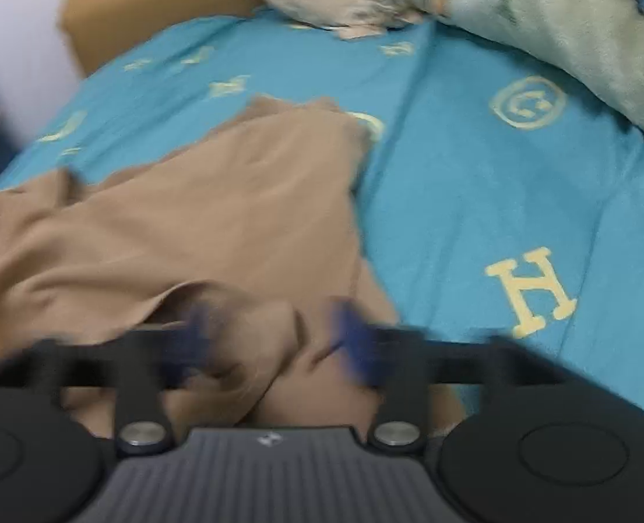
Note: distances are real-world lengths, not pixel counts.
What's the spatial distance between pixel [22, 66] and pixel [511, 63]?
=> 1.062m
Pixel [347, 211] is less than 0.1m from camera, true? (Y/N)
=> N
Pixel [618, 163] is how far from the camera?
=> 0.248m
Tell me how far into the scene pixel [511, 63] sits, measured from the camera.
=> 0.387m
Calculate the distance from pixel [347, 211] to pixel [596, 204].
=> 0.162m
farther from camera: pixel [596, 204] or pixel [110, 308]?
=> pixel [596, 204]
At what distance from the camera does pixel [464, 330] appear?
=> 0.181m
